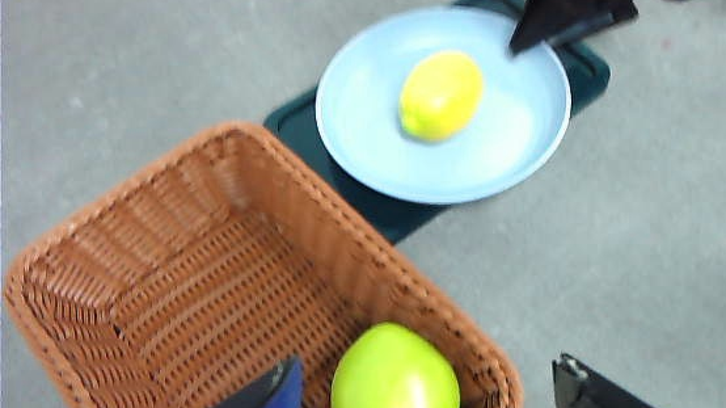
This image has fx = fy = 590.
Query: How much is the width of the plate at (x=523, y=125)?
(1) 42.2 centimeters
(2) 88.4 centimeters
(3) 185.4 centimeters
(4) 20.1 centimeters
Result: 4
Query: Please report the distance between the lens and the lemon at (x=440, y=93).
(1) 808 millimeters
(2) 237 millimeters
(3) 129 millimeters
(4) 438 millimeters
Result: 4
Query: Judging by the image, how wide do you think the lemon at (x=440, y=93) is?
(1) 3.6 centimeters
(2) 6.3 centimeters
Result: 2
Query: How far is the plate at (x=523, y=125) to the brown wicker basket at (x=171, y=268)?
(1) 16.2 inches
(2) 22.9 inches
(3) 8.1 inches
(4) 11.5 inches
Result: 4
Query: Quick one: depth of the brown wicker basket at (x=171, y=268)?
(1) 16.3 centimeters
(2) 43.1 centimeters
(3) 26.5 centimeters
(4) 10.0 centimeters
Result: 2
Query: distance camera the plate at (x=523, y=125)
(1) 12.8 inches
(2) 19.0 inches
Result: 2
